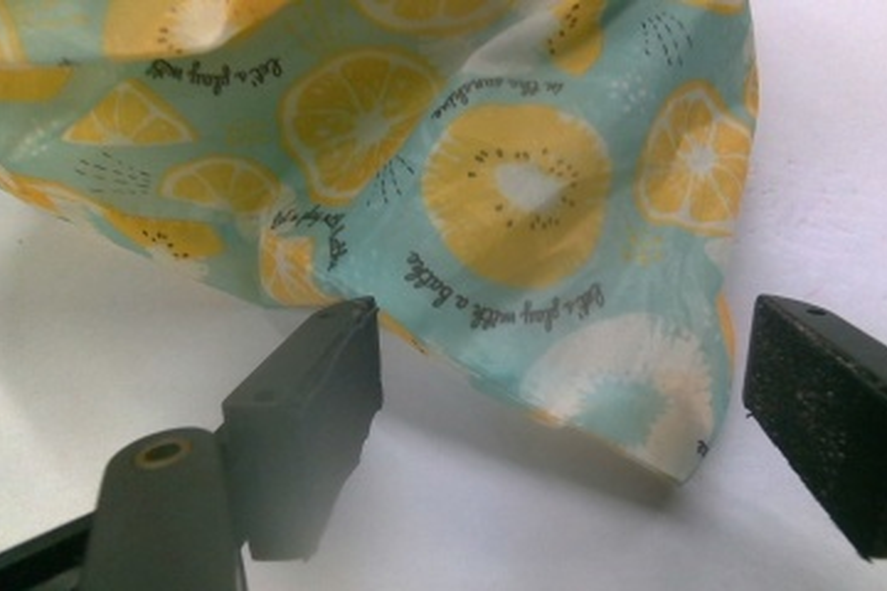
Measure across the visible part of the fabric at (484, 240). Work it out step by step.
Physical size ≈ 18.1 cm
Edge pixels: (112, 240), (728, 240)
Size in pixels = 728 - 112 = 616 px
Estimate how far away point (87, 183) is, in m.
0.148
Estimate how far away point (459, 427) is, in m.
0.149
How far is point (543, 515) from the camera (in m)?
0.133
